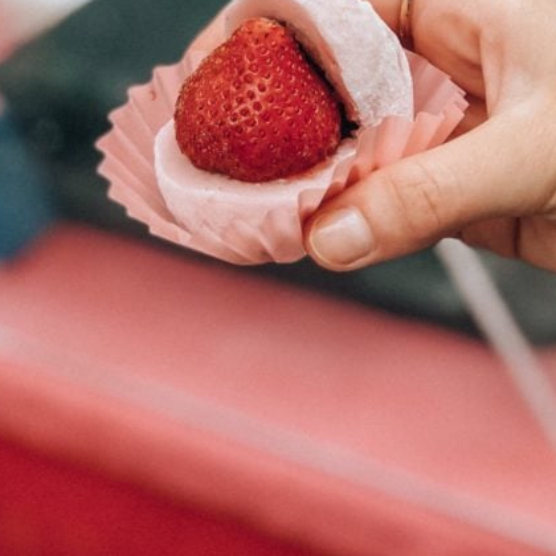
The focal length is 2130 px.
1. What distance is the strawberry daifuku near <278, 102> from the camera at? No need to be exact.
0.42 m
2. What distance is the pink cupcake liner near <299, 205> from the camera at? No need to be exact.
0.43 m
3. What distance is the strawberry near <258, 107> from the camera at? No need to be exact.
0.42 m
